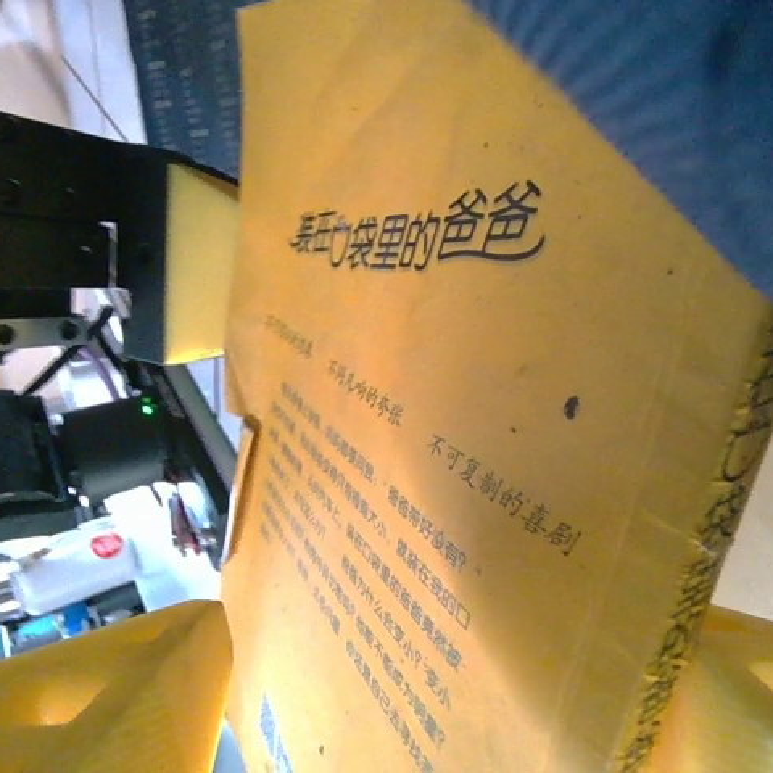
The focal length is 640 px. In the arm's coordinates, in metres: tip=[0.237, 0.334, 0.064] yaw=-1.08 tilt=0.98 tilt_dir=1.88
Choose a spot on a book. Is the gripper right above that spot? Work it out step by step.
Book: pixel (491, 453)
Where the gripper would land: (456, 612)
Error right in the image ≈ 0.001 m
Error up in the image ≈ 0.025 m
Image right, in the arm's axes = (cos(yaw), sin(yaw)) = (cos(-1.08), sin(-1.08)) = (0.471, -0.882)
Image up, in the arm's axes = (-sin(yaw), cos(yaw)) = (0.882, 0.471)
Move = error right * image right + error up * image up = 0.001 * (0.471, -0.882) + 0.025 * (0.882, 0.471) = (0.023, 0.011) m
Goal = tip + move = (0.237, 0.334) + (0.023, 0.011) = (0.260, 0.345) m
Distance to move = sqrt(0.023^2 + 0.011^2) = 0.025 m
Lined up (within 0.02 m)? 0.025 >= 0.02, so no
